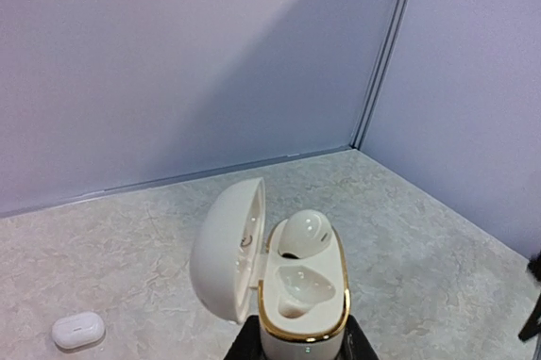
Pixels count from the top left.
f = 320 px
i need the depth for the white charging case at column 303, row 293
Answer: 7.6 cm
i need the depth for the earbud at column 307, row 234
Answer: 8.8 cm
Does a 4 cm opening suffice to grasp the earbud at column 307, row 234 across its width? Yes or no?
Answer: Yes
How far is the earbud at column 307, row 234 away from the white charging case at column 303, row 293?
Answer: 1.8 cm
